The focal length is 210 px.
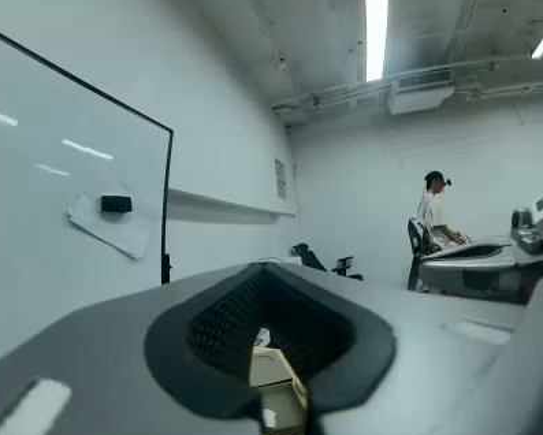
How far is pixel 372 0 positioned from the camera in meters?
1.04

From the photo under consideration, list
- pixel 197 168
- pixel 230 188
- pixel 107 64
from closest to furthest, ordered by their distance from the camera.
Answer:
1. pixel 107 64
2. pixel 197 168
3. pixel 230 188

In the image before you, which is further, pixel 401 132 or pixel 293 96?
pixel 401 132

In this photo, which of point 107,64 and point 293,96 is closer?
point 107,64

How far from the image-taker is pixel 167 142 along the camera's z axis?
87.4 centimetres

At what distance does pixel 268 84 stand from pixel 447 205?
137.17 inches

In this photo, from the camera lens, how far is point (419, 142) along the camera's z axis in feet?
9.93

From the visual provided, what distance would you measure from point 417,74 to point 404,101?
0.57m

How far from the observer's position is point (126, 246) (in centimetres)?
67.8

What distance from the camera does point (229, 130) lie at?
1781 mm

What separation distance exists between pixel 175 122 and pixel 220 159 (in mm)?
522

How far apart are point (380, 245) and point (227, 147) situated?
2847 millimetres

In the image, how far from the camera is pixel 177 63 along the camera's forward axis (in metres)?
1.13

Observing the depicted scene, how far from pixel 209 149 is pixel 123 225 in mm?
989

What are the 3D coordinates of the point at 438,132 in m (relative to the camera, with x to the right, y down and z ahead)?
(3.027, -1.369, 2.893)

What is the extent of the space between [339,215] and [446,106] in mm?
2953

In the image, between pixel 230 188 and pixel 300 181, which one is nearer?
pixel 230 188

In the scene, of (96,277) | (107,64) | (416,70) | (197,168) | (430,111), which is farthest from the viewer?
(430,111)

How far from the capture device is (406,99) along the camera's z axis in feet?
8.59

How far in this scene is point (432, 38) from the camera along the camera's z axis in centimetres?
172.9

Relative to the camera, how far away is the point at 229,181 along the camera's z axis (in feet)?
5.62

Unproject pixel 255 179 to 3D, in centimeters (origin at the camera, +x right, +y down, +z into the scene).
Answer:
(-17.9, -40.5, 221.2)

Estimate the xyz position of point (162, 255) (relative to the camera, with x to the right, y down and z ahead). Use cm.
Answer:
(-46.1, 17.5, 83.6)
